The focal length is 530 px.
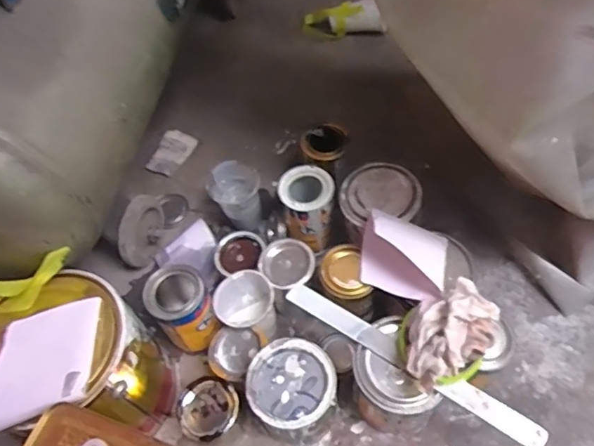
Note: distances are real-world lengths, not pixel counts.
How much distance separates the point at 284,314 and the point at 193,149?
15.03 inches

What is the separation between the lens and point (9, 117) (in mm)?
512

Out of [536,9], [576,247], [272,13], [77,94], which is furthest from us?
[272,13]

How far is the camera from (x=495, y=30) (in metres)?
0.421

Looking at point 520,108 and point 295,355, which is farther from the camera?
point 295,355

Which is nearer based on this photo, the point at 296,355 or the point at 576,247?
the point at 296,355

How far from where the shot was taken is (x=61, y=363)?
545mm

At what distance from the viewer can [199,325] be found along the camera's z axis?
70.2 cm

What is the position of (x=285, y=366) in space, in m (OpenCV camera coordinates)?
(-0.013, 0.171, 0.639)

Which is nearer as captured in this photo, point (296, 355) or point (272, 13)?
point (296, 355)

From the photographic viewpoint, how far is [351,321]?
2.032 ft

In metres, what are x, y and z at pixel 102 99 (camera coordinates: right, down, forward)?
(-0.218, -0.139, 0.596)

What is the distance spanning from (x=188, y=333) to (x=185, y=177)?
1.177 feet

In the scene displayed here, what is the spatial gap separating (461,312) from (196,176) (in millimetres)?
595

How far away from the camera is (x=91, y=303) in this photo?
0.584 meters

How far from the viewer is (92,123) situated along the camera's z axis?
1.959 ft

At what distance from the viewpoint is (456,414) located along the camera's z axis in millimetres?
688

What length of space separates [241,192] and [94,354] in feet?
1.175

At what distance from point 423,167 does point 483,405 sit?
0.445 metres

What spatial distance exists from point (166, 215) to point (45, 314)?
1.140ft

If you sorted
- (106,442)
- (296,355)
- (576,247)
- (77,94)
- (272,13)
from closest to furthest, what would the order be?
(106,442)
(77,94)
(296,355)
(576,247)
(272,13)

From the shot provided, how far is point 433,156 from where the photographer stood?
0.913 m

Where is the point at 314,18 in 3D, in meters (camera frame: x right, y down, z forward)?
(0.037, -0.443, 1.125)
